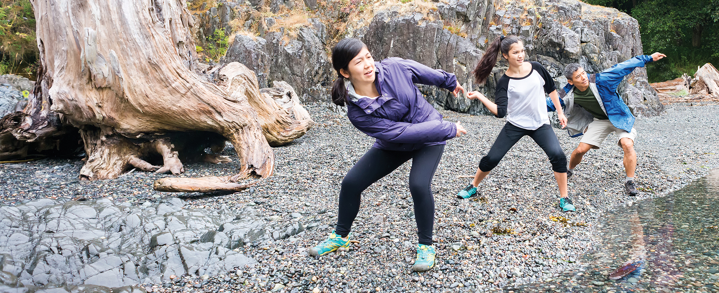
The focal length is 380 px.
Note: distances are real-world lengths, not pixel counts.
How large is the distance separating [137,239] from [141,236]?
0.05m

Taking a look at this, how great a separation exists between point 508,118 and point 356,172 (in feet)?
7.62

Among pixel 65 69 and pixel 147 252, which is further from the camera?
pixel 65 69

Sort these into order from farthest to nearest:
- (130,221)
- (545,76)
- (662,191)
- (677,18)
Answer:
(677,18), (662,191), (545,76), (130,221)

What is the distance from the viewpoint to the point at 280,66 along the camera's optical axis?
12.8 meters

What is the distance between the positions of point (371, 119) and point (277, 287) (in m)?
1.45

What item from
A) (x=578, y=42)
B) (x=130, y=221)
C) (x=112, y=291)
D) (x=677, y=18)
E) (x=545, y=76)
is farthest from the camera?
(x=677, y=18)

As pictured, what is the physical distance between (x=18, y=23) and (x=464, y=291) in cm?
1489

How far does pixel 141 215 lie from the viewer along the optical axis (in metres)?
3.77

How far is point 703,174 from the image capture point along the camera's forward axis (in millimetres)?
6008

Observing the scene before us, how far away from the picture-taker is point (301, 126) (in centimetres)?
836

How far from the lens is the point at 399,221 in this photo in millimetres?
3965

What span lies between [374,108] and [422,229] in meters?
1.02

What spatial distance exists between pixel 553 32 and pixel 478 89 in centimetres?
311

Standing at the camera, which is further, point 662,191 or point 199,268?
point 662,191

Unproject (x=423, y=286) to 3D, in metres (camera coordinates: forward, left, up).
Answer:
(2.85, -0.48, -1.04)

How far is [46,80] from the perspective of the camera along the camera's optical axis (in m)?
5.88

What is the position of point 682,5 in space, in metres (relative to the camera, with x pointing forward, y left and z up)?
(21.67, -18.23, 7.97)

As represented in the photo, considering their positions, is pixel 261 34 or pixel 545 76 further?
pixel 261 34

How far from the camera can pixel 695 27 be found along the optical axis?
22219 mm

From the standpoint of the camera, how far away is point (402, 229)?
3.76m

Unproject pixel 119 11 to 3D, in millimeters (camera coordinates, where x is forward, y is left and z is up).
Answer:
(5074, 3179, 1789)

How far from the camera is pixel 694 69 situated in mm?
21016
